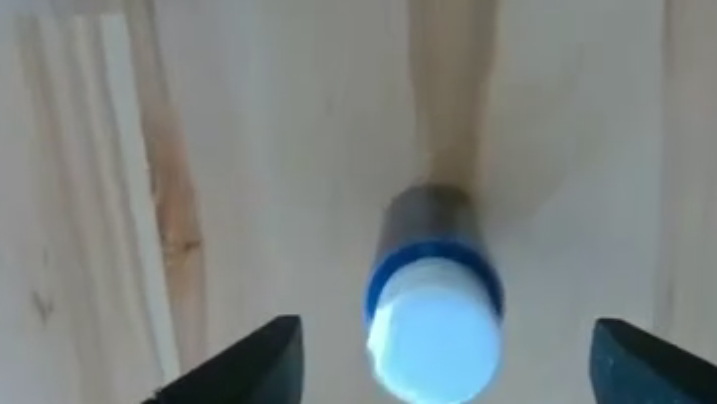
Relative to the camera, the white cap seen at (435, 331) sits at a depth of 13.0 centimeters.
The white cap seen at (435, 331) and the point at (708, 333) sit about 14.6 centimeters from each other.
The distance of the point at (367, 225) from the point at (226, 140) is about 5.7 centimeters.
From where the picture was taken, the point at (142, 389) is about 24.9 centimeters away.
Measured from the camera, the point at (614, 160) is 21.5 centimeters away.
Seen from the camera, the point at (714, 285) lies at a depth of 22.0 centimeters.
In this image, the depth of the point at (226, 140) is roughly 22.8 centimeters.
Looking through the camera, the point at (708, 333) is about 22.3 centimeters away.
